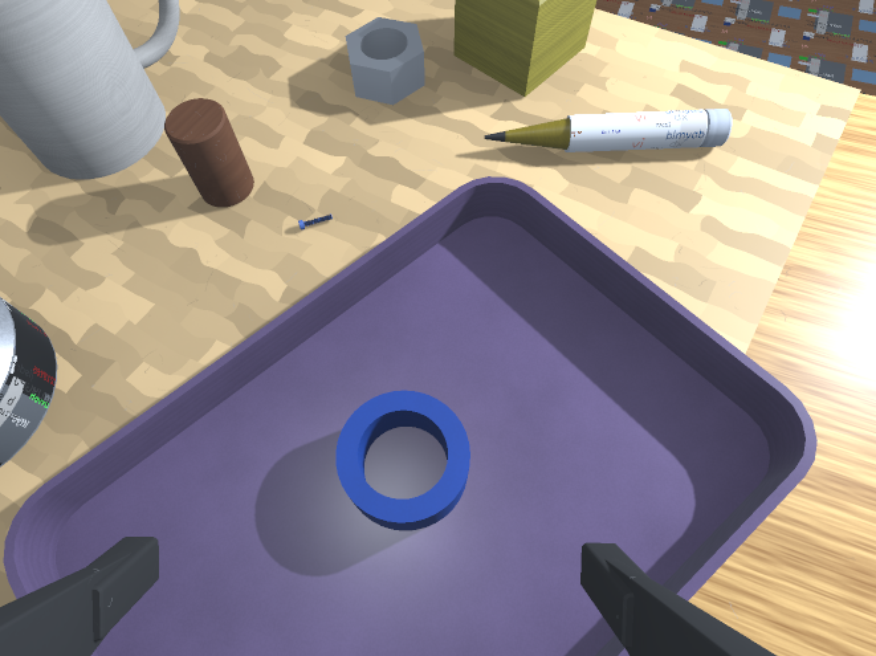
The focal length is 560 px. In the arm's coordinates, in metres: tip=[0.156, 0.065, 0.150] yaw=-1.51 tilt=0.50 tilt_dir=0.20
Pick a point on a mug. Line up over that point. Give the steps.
Mug: pixel (60, 76)
Going straight down, the gripper lands at: (392, 579)
Offset right in the image ≈ -0.145 m
Offset up in the image ≈ 0.201 m
Image right, in the arm's axes = (cos(yaw), sin(yaw)) = (cos(-1.51), sin(-1.51)) = (0.061, -0.998)
Image up, in the arm's axes = (-sin(yaw), cos(yaw)) = (0.998, 0.061)
Move = offset right * image right + offset up * image up = -0.145 * (0.061, -0.998) + 0.201 * (0.998, 0.061) = (0.192, 0.157) m
Goal = tip + move = (0.156, 0.065) + (0.192, 0.157) = (0.348, 0.222) m
Distance to move = sqrt(0.192^2 + 0.157^2) = 0.248 m
Lined up before moving (within 0.02 m)? 0.248 >= 0.02, so no
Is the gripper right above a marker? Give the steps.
Marker: pixel (626, 131)
Going straight down, the gripper lands at: (392, 579)
Offset right in the image ≈ 0.108 m
Offset up in the image ≈ 0.196 m
Image right, in the arm's axes = (cos(yaw), sin(yaw)) = (cos(-1.51), sin(-1.51)) = (0.061, -0.998)
Image up, in the arm's axes = (-sin(yaw), cos(yaw)) = (0.998, 0.061)
Move = offset right * image right + offset up * image up = 0.108 * (0.061, -0.998) + 0.196 * (0.998, 0.061) = (0.202, -0.096) m
Goal = tip + move = (0.156, 0.065) + (0.202, -0.096) = (0.358, -0.031) m
Distance to move = sqrt(0.202^2 + (-0.096)^2) = 0.224 m
Lined up (within 0.02 m)? 0.224 >= 0.02, so no
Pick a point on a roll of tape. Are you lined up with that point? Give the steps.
Roll of tape: pixel (384, 420)
Going straight down, the gripper lands at: (392, 579)
Offset right in the image ≈ -0.003 m
Offset up in the image ≈ 0.054 m
Image right, in the arm's axes = (cos(yaw), sin(yaw)) = (cos(-1.51), sin(-1.51)) = (0.061, -0.998)
Image up, in the arm's axes = (-sin(yaw), cos(yaw)) = (0.998, 0.061)
Move = offset right * image right + offset up * image up = -0.003 * (0.061, -0.998) + 0.054 * (0.998, 0.061) = (0.054, 0.006) m
Goal = tip + move = (0.156, 0.065) + (0.054, 0.006) = (0.210, 0.071) m
Distance to move = sqrt(0.054^2 + 0.006^2) = 0.054 m
Lined up (within 0.02 m)? 0.054 >= 0.02, so no
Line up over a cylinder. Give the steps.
Cylinder: pixel (210, 151)
Going straight down, the gripper lands at: (392, 579)
Offset right in the image ≈ -0.081 m
Offset up in the image ≈ 0.173 m
Image right, in the arm's axes = (cos(yaw), sin(yaw)) = (cos(-1.51), sin(-1.51)) = (0.061, -0.998)
Image up, in the arm's axes = (-sin(yaw), cos(yaw)) = (0.998, 0.061)
Move = offset right * image right + offset up * image up = -0.081 * (0.061, -0.998) + 0.173 * (0.998, 0.061) = (0.168, 0.091) m
Goal = tip + move = (0.156, 0.065) + (0.168, 0.091) = (0.324, 0.156) m
Distance to move = sqrt(0.168^2 + 0.091^2) = 0.191 m
Lined up before moving (within 0.02 m)? 0.191 >= 0.02, so no
